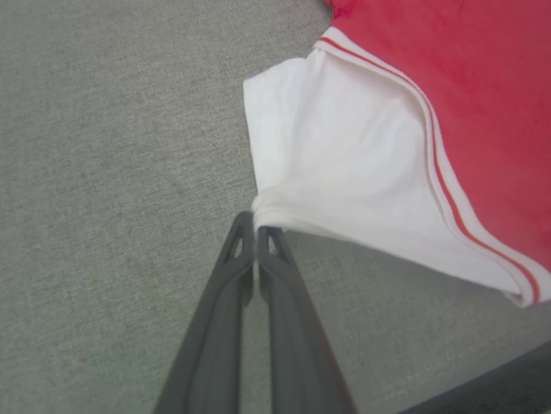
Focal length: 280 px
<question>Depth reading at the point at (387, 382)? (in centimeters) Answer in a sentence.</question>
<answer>The camera is separated from the point at (387, 382) by 12.0 cm.</answer>
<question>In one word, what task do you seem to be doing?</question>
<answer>Folding</answer>
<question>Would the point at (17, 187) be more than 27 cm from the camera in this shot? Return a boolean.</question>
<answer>false</answer>
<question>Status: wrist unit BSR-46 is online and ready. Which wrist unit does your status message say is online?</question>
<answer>BSR-46</answer>
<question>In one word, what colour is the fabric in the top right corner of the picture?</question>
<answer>Red</answer>
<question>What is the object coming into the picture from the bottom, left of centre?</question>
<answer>It is your dark two-fingered gripper.</answer>
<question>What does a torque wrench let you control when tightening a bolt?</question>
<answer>The amount of torque applied</answer>
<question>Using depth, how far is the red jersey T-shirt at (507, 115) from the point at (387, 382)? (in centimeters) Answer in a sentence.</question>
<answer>As the crow flies, the red jersey T-shirt at (507, 115) to the point at (387, 382) is 14.8 cm.</answer>
